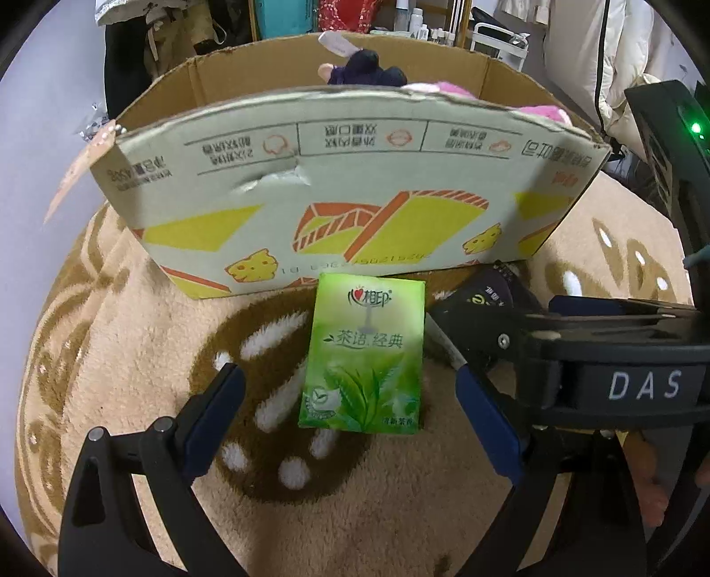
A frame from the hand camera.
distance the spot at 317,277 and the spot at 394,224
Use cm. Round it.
5
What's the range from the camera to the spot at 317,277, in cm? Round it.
15
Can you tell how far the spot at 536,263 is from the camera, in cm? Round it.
18
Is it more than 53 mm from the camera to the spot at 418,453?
Yes.
